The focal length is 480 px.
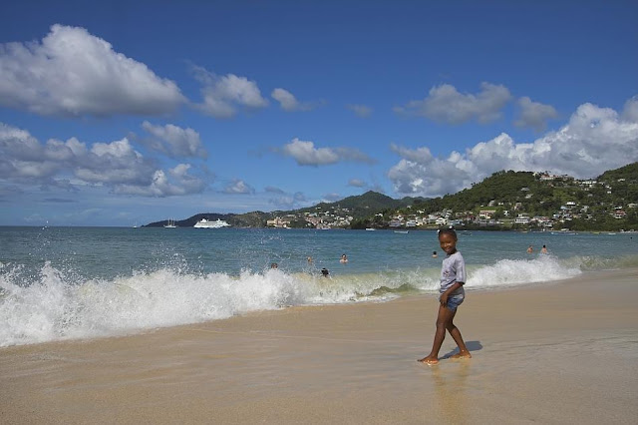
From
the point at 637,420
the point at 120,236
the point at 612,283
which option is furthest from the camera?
the point at 120,236

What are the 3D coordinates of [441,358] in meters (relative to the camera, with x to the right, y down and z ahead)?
(1.70, 2.04, 6.64)

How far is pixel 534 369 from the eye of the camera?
19.3ft

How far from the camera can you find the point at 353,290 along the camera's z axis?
58.4 feet

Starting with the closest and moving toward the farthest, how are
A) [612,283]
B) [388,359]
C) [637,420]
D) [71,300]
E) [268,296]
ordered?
[637,420] < [388,359] < [71,300] < [268,296] < [612,283]

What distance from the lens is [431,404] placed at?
15.5 ft

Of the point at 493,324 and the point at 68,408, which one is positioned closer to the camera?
the point at 68,408

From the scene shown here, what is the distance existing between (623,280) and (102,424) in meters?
21.9

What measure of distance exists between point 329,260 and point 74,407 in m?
27.8

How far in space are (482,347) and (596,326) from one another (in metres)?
3.43

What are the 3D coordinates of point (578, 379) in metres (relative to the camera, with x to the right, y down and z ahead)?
(2.95, 1.90, 5.41)

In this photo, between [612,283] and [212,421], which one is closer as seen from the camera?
[212,421]

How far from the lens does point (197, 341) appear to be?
8.16 metres

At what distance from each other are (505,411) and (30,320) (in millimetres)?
8193

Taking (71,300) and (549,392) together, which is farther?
(71,300)

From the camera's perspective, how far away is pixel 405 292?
59.9ft

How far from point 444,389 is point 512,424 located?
111cm

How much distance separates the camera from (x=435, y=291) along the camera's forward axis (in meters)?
18.6

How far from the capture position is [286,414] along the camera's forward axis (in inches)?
179

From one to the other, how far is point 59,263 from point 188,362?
21846 millimetres

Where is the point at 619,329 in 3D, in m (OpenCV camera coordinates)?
(5.62, 2.19, 8.90)

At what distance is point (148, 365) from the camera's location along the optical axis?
6.48 meters

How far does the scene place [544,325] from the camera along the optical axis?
977 centimetres
